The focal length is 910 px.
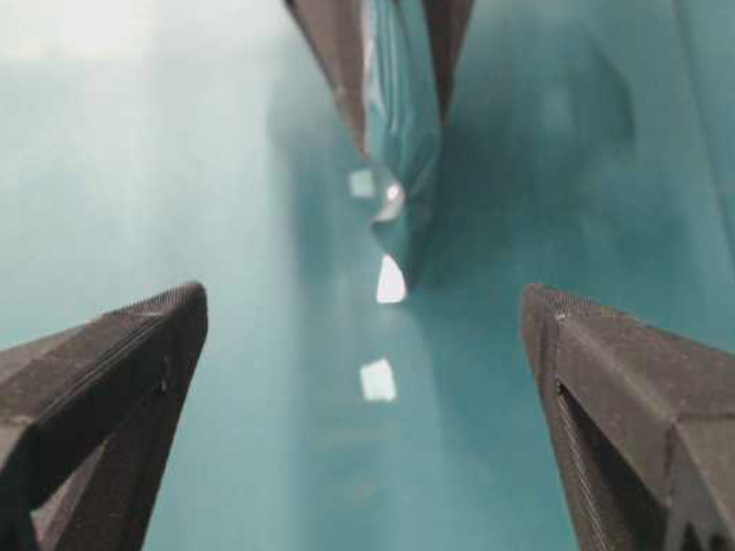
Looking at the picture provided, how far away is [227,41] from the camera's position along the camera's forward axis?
0.277m

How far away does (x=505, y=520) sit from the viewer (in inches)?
8.68

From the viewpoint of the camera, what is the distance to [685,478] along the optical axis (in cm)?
8.2

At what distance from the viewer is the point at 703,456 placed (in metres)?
0.080

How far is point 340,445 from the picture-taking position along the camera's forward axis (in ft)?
0.752

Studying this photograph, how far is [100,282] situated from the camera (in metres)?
0.248

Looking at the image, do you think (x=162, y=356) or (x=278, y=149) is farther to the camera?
(x=278, y=149)

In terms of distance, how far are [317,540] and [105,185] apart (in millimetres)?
116

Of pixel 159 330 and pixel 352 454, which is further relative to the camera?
pixel 352 454

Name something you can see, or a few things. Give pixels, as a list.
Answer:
- bag (400,80)

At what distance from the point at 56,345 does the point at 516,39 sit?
200mm

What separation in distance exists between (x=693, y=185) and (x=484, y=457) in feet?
0.315

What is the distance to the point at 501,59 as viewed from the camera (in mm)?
273

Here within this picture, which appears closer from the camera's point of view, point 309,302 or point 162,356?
point 162,356

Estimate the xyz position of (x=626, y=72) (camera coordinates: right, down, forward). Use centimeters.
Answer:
(7.6, -6.0, 26.8)

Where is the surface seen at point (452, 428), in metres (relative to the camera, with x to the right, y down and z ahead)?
(0.021, 0.039, 0.230)

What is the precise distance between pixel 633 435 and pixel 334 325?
0.493 feet

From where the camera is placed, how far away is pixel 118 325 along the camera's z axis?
120mm
